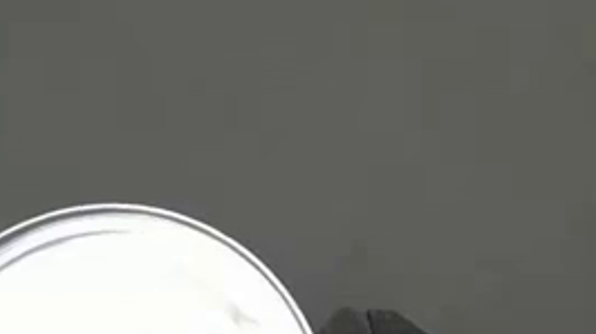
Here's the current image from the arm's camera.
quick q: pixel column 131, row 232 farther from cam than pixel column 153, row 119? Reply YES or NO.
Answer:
NO
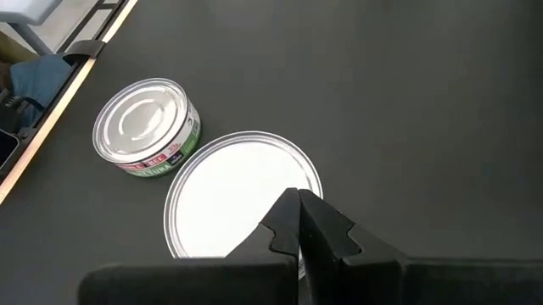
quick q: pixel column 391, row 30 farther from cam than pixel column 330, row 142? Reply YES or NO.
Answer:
YES
